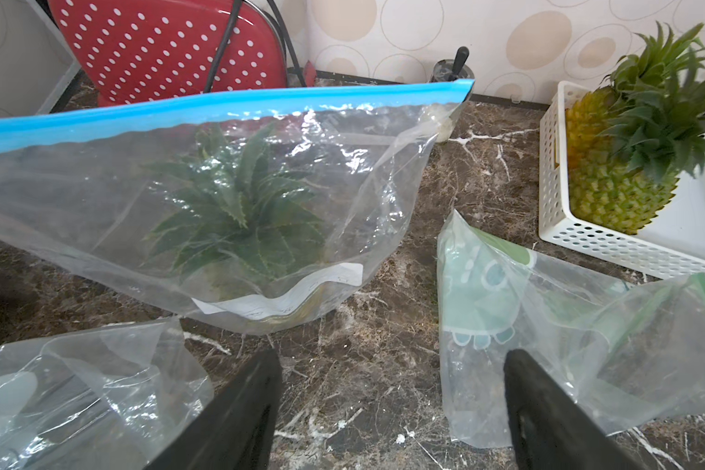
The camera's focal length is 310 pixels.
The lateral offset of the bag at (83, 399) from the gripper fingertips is two hundred twenty millimetres to the left.
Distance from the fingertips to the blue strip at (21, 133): one hundred forty-eight millimetres.
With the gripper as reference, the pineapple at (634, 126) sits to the right.
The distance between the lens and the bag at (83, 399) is two hundred twenty-two millimetres.
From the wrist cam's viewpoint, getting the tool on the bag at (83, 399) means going down.
